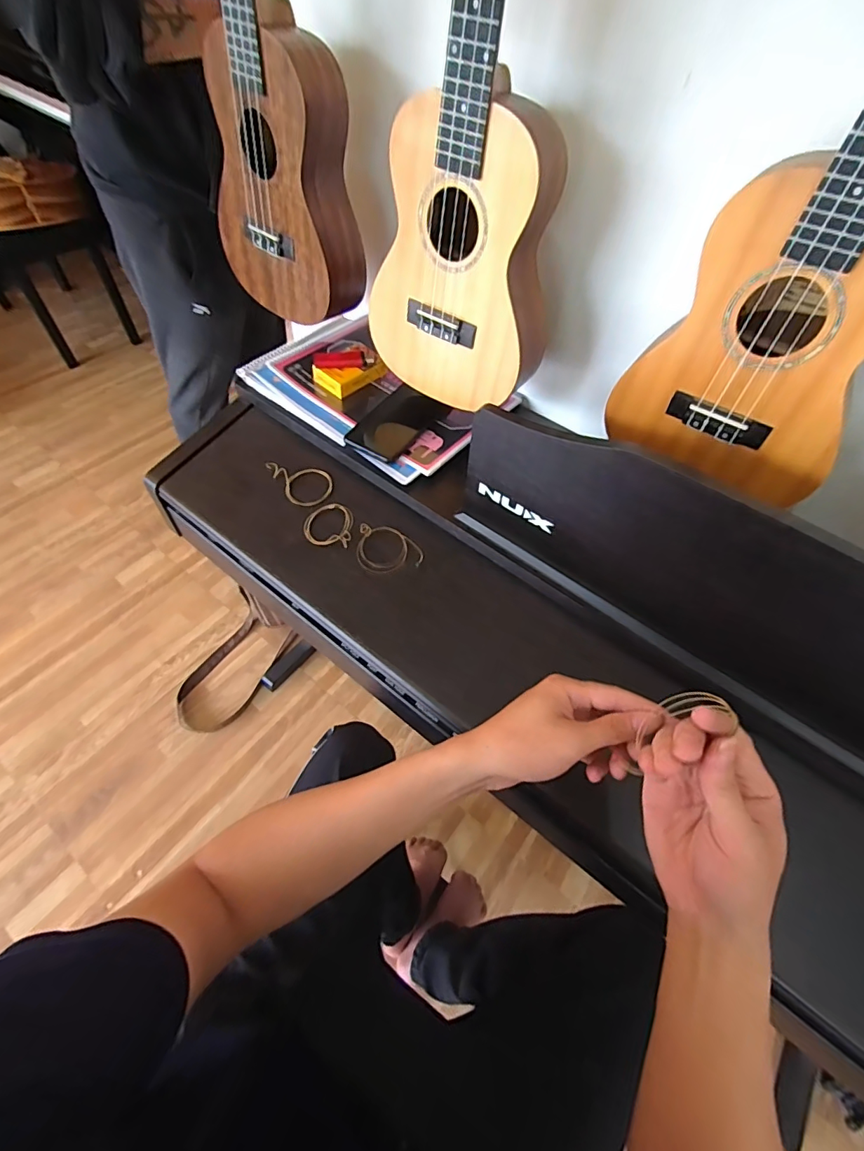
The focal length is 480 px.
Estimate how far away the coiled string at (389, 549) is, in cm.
58.0
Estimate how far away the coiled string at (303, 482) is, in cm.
63.0
